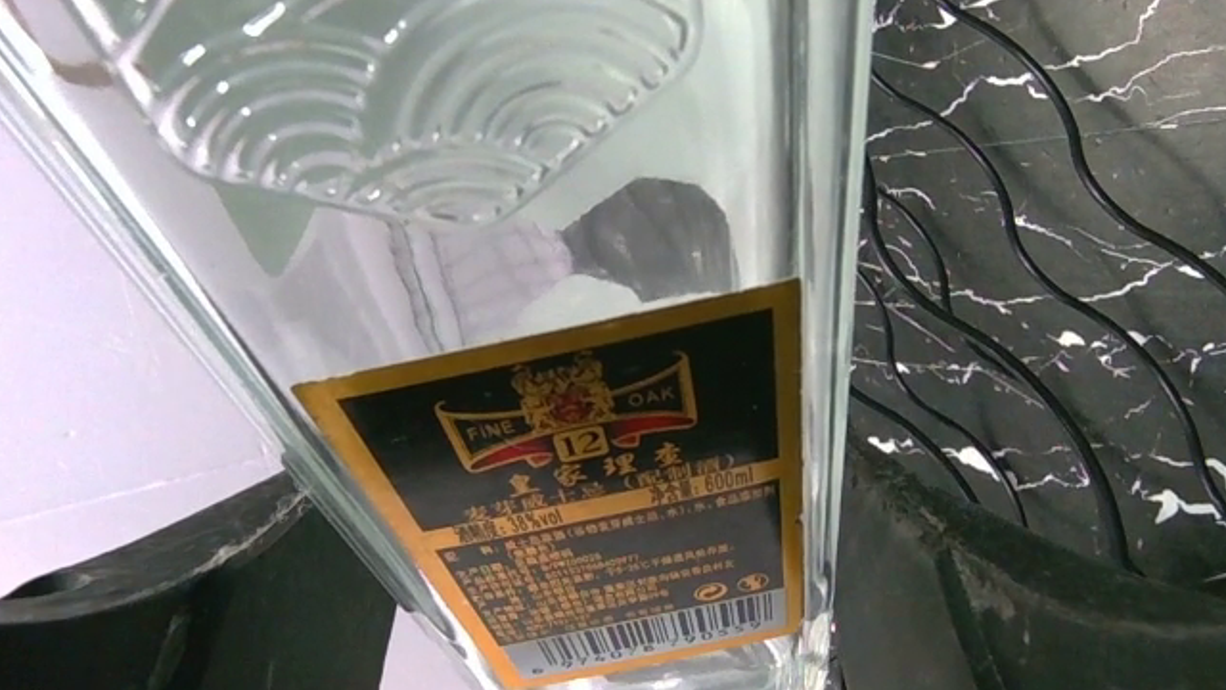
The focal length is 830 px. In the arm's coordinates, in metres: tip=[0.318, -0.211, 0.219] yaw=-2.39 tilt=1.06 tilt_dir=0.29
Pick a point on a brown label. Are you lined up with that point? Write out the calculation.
Brown label: pixel (571, 459)
Going straight down, the gripper lands at: (1197, 230)
Error right in the picture: about 0.043 m (measured parallel to the ground, though from here the point appears left of the landing spot)
Error up in the picture: about 0.033 m (measured parallel to the ground, though from here the point appears below the landing spot)
Picture right, in the arm's axes = (cos(yaw), sin(yaw)) = (cos(-2.39), sin(-2.39)) = (-0.731, -0.683)
Picture up, in the arm's axes = (-sin(yaw), cos(yaw)) = (0.683, -0.731)
Move = error right * picture right + error up * picture up = 0.043 * (-0.731, -0.683) + 0.033 * (0.683, -0.731) = (-0.009, -0.053) m
Goal = tip + move = (0.318, -0.211) + (-0.009, -0.053) = (0.309, -0.264) m
Distance to move = sqrt((-0.009)^2 + (-0.053)^2) = 0.054 m
Lined up (within 0.02 m)? 0.054 >= 0.02, so no
